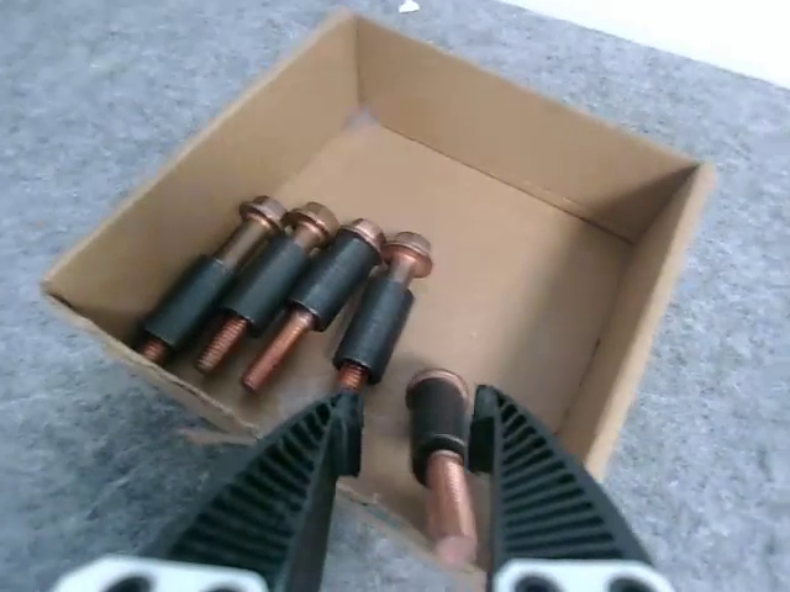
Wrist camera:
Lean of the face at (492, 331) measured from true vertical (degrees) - 90°
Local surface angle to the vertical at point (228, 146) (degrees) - 4°
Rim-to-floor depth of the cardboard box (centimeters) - 5 centimeters
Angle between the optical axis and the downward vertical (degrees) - 30°
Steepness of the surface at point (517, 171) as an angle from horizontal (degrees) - 88°
